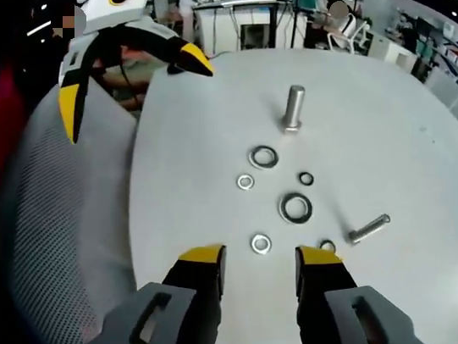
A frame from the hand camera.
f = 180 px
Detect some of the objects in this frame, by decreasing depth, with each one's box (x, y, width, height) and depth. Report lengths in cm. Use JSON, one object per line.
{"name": "white office chair", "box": [327, 21, 41, 33], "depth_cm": 168.3}
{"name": "silver metal bolt", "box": [281, 86, 24, 46], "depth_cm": 22.4}
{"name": "black rubber ring", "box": [279, 192, 33, 33], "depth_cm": 18.0}
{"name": "metal washer", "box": [318, 239, 18, 14], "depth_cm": 15.1}
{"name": "silver metal bolt", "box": [349, 214, 42, 30], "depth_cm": 14.1}

